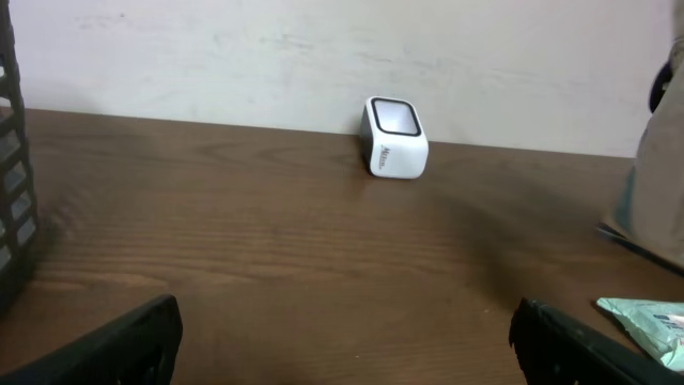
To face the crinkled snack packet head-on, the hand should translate 30.4 cm to the right and 18.9 cm down.
